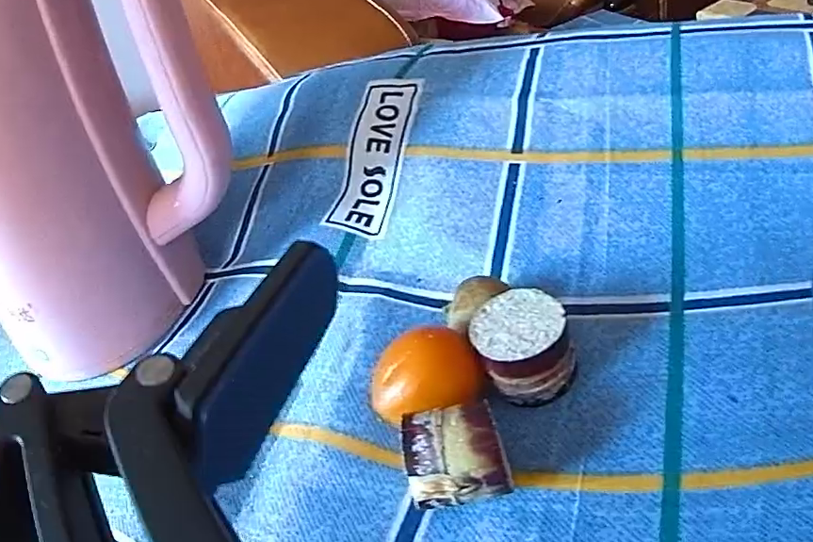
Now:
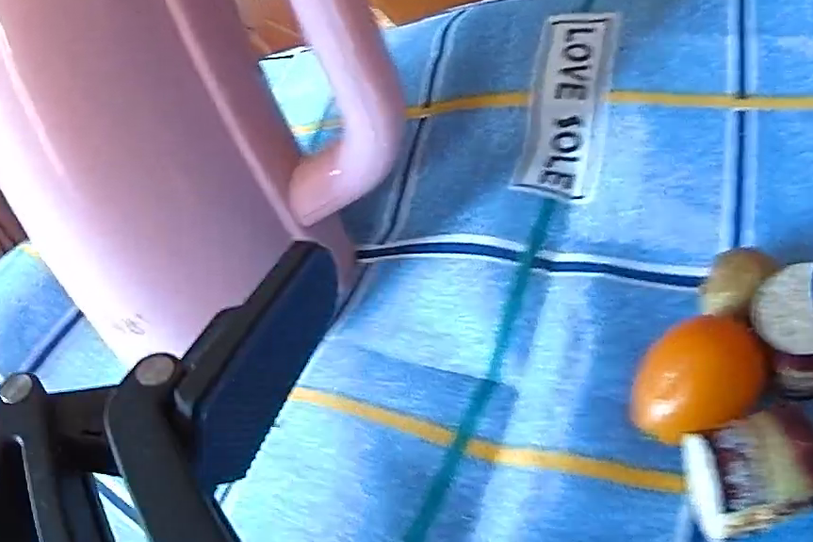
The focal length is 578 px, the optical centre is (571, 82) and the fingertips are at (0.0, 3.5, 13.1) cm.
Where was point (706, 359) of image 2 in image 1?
[418, 358]
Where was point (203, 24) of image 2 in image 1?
[85, 82]
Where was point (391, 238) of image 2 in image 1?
[232, 262]
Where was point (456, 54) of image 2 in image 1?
[296, 112]
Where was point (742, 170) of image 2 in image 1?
[509, 214]
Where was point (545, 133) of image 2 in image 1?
[356, 180]
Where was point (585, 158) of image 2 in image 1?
[383, 202]
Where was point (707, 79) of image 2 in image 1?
[489, 136]
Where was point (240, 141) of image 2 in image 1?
[112, 178]
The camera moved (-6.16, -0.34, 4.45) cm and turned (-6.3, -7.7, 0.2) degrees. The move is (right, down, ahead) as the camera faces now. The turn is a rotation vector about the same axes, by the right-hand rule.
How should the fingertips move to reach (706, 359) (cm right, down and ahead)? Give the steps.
In image 1: (418, 358)
Lens distortion: too large to triangulate
Estimated depth ~ 13.9 cm
Right of the camera ~ 3.6 cm
Down from the camera ~ 7.4 cm
From the fingertips = (right, down, depth) - fingertips = (3.6, 7.4, 13.9) - (0.0, 3.5, 13.1) = (3.6, 3.9, 0.8) cm
Is that point where the fingertips would close? no
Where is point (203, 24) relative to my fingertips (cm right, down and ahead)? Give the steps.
In image 1: (85, 82)
Lens distortion: too large to triangulate
Estimated depth ~ 16.5 cm
Right of the camera ~ -12.4 cm
Down from the camera ~ -2.0 cm
From the fingertips = (right, down, depth) - fingertips = (-12.4, -2.0, 16.5) - (0.0, 3.5, 13.1) = (-12.4, -5.5, 3.4) cm
Is that point where the fingertips would close? no
